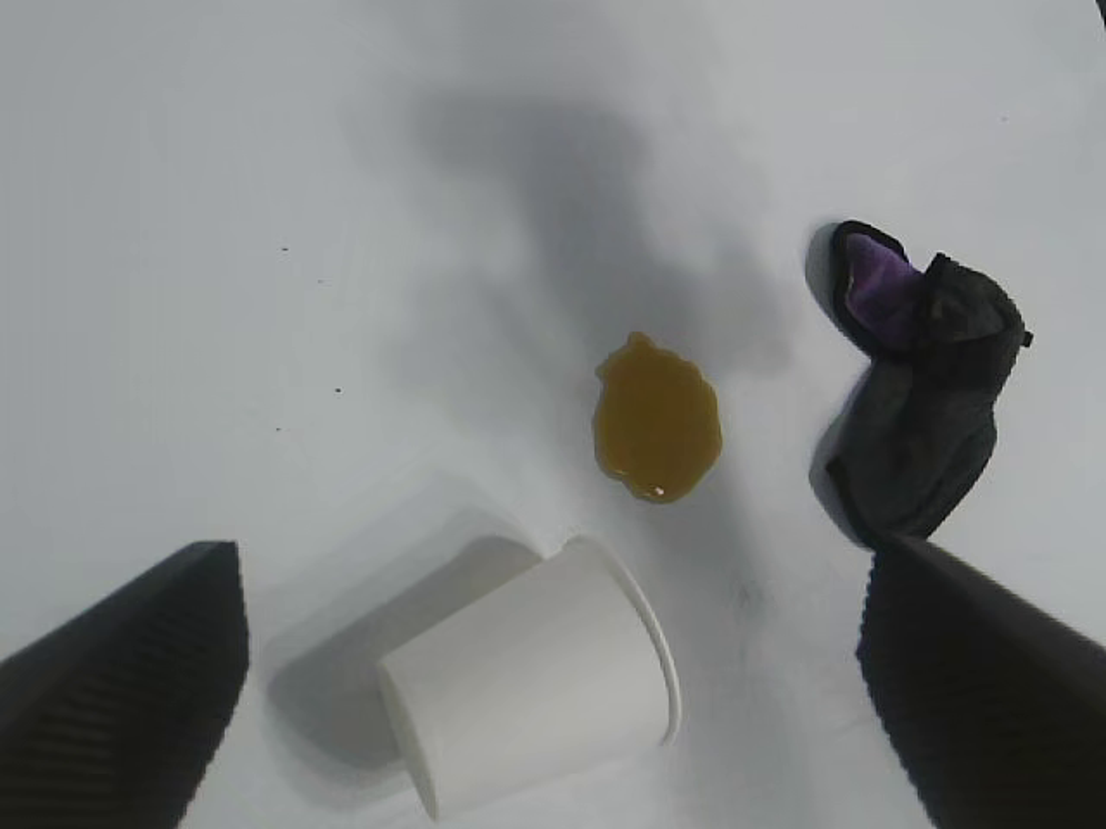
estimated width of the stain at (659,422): 6.6 centimetres
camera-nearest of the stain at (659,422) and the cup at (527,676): the cup
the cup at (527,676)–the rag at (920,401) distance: 24.6 centimetres
